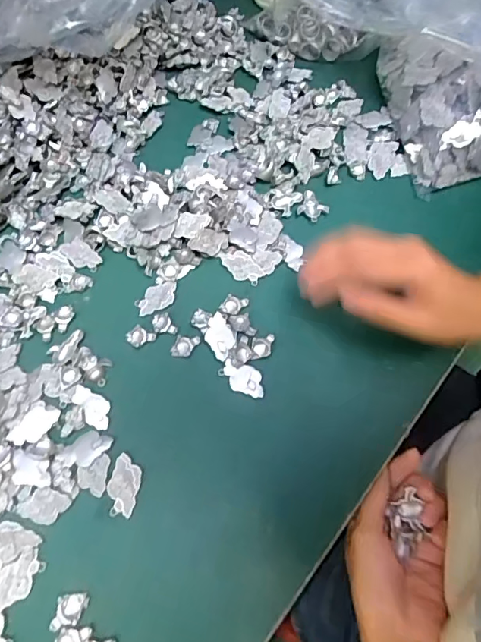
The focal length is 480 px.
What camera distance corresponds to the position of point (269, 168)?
44.9 cm

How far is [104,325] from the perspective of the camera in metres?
0.409

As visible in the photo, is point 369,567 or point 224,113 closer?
point 369,567

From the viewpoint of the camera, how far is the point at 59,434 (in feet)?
1.239

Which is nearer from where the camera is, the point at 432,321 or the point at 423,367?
the point at 432,321

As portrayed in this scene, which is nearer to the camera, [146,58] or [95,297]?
[95,297]

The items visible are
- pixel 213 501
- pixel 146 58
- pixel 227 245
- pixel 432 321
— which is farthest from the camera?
pixel 146 58

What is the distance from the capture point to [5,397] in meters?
0.385

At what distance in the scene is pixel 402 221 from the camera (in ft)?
1.461

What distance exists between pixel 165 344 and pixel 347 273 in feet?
0.520

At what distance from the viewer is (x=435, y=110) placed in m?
0.435

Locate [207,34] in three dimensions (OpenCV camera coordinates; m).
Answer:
(-0.039, -0.336, 0.501)

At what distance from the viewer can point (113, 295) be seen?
418mm

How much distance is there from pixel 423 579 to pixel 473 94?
41.1 centimetres

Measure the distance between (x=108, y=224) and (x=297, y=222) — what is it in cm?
17.7

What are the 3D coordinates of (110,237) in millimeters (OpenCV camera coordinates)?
(-119, -82, 425)

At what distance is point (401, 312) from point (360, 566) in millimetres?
174

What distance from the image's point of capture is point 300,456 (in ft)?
1.296

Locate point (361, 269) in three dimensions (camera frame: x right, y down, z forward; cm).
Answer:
(8.5, -4.3, 34.3)

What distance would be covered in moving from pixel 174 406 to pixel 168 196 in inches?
7.49

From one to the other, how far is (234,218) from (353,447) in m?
0.212

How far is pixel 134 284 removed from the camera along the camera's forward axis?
0.421 meters

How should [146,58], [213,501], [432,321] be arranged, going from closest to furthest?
[432,321] → [213,501] → [146,58]
